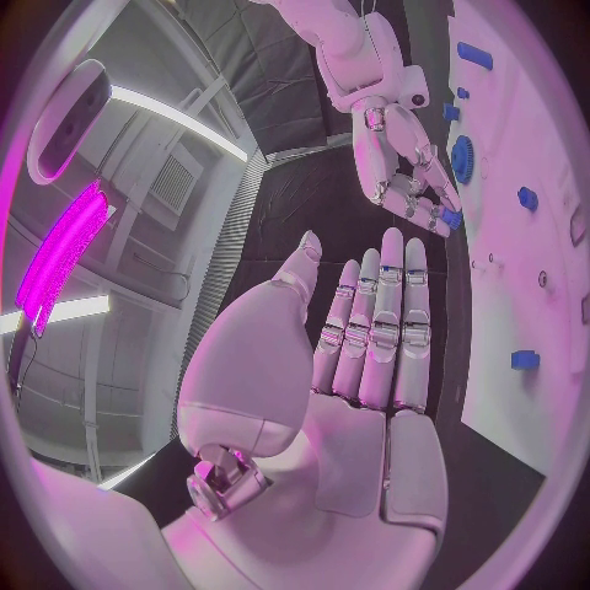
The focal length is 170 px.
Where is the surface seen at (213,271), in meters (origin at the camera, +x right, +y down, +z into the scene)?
(-0.843, -0.203, 1.540)

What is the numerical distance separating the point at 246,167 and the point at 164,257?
1.341m

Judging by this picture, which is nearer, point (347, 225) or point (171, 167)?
point (347, 225)

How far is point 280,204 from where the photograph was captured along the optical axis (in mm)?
1191

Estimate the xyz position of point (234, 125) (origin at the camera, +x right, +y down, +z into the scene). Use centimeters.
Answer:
(-97.0, -208.1, 195.1)

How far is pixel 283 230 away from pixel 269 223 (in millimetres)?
175

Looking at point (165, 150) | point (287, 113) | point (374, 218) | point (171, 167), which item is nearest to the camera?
point (374, 218)

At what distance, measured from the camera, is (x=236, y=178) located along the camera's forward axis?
1.869m

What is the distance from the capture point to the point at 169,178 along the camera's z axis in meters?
1.487

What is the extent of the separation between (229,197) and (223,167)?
0.554m

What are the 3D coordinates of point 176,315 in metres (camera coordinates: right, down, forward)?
(-1.383, 0.173, 1.612)

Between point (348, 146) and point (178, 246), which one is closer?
point (348, 146)

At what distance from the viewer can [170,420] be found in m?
1.248

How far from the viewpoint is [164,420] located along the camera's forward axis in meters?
1.291

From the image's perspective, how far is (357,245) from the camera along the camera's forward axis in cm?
78.3

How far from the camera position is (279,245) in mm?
1091

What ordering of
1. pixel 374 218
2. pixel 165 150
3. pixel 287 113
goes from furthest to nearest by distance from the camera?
pixel 165 150 > pixel 287 113 > pixel 374 218

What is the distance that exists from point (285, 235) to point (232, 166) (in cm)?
163.9

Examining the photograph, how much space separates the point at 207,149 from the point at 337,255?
234.8 centimetres

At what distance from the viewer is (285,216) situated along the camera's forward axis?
1.125 meters

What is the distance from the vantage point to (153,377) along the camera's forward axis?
1.443m

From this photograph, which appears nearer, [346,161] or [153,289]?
[346,161]

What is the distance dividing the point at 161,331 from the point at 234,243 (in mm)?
1213
